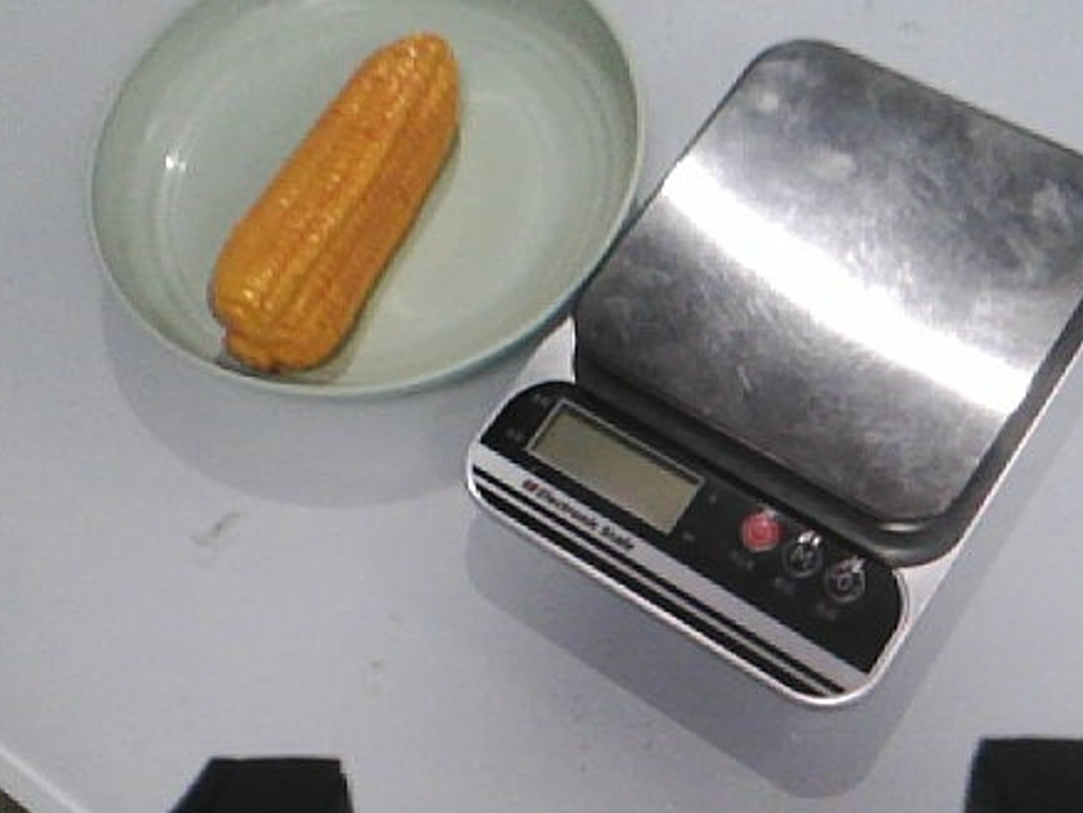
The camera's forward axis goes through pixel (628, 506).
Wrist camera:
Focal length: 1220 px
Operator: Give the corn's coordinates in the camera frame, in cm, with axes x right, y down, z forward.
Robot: -10.6, -7.6, 39.0
